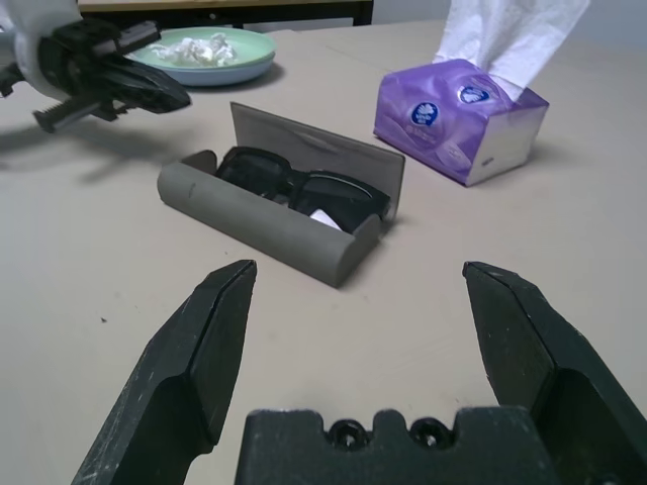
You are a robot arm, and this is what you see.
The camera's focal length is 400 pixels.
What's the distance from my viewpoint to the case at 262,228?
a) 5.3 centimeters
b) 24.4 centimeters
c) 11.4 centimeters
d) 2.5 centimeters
b
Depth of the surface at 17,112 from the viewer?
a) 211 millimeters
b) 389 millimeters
b
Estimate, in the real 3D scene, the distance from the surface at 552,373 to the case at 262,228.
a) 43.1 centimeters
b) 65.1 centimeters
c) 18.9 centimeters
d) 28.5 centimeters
c
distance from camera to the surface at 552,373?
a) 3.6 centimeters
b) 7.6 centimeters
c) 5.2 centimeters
b
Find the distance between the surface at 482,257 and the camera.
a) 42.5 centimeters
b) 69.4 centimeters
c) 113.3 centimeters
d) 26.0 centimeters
d
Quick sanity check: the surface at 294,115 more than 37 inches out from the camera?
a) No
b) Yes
a
